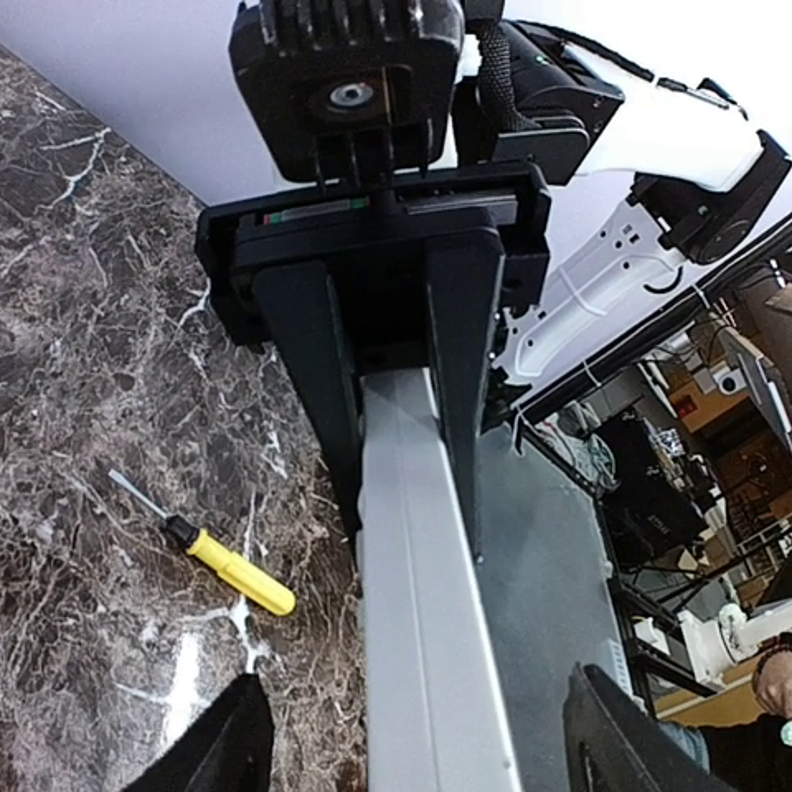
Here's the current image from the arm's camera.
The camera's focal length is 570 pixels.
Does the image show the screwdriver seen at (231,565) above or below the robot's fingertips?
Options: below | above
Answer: above
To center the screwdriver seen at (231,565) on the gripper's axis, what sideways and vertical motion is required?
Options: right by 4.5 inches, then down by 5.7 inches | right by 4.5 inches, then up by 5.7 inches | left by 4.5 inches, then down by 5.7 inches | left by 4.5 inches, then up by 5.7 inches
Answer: left by 4.5 inches, then down by 5.7 inches
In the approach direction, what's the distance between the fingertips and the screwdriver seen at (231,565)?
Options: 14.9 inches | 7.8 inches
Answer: 7.8 inches
